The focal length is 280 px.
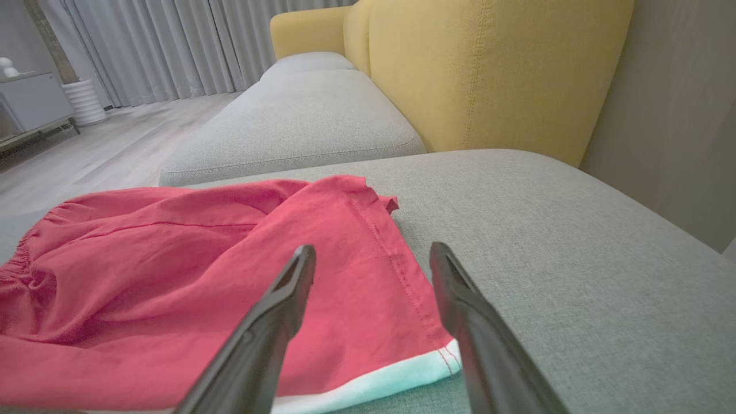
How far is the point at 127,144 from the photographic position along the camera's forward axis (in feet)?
6.152

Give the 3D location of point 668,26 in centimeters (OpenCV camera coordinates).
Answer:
(48.6, -33.1, 42.4)

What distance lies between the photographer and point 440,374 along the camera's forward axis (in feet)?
0.479

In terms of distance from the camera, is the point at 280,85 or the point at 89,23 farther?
the point at 89,23

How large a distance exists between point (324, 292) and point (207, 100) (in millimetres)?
3403

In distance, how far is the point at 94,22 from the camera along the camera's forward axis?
101.71 inches

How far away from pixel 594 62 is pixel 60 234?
742mm

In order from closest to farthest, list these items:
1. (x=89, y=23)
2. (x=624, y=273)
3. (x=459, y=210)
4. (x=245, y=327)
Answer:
(x=245, y=327) < (x=624, y=273) < (x=459, y=210) < (x=89, y=23)

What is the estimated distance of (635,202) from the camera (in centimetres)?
30.9

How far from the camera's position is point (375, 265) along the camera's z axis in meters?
0.179

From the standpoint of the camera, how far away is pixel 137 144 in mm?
1837

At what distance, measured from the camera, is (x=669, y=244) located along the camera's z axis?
9.30 inches

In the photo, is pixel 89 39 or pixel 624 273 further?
pixel 89 39

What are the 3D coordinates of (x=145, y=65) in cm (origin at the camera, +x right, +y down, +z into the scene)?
(-233.1, -172.1, 287.3)

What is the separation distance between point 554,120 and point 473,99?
168mm

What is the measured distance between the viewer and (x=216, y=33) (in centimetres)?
284.3

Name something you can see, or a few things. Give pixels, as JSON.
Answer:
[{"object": "white hem band", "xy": [368, 386]}]

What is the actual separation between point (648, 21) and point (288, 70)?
1.524 metres
